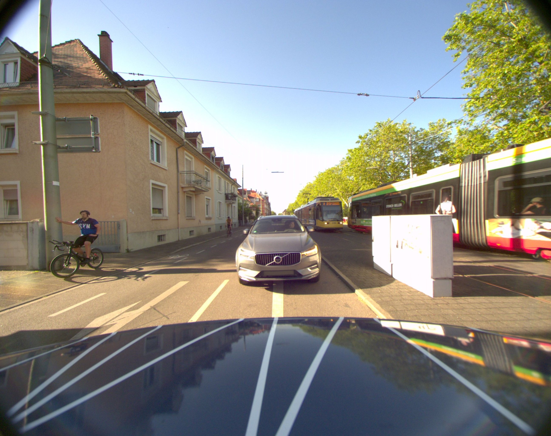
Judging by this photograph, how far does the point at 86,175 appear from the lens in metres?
9.17

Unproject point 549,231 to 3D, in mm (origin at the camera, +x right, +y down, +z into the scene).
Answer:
(6849, 282, 4856)

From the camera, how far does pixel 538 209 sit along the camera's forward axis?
6559mm

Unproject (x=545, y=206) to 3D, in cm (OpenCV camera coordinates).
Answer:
(900, -46, 648)

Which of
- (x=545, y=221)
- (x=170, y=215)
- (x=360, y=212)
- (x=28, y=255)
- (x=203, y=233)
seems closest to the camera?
(x=545, y=221)

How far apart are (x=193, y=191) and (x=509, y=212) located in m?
16.3

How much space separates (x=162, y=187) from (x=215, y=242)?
5.19 m

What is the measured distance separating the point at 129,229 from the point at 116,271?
11.6 feet

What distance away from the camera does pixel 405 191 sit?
1014 centimetres

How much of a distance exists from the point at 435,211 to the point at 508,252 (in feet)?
20.2

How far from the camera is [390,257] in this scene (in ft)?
14.4

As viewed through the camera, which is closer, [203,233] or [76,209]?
[76,209]

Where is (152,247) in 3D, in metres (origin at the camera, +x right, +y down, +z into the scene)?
(-7.09, 1.57, 11.08)

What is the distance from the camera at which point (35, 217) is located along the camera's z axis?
9243 mm

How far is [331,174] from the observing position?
144ft

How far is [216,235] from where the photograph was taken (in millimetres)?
19588

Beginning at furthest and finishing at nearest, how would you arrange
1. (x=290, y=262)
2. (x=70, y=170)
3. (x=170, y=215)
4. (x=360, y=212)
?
(x=360, y=212) > (x=170, y=215) > (x=70, y=170) > (x=290, y=262)

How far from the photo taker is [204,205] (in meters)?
19.1

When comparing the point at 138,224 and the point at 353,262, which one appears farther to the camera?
the point at 138,224

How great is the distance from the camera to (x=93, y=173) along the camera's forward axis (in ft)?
30.1

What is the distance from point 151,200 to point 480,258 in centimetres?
1535

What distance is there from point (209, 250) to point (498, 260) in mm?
11861

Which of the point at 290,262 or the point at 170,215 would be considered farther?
the point at 170,215
